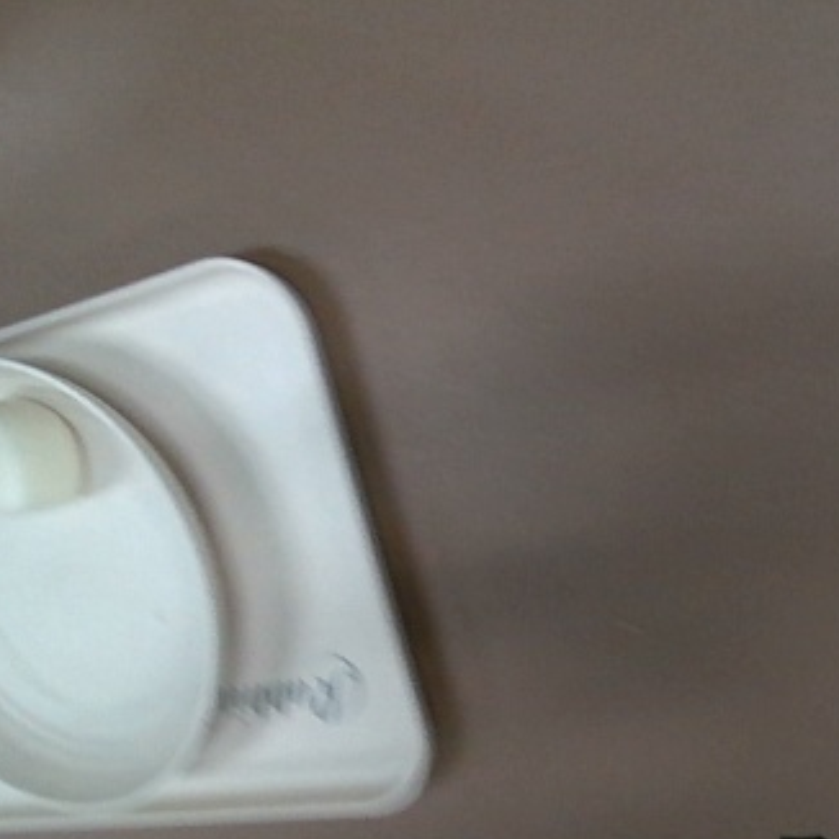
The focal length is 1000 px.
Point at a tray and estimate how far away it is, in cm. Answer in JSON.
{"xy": [302, 467], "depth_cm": 37.3}
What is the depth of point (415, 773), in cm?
38.7
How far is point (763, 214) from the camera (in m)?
0.296
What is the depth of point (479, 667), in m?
0.373
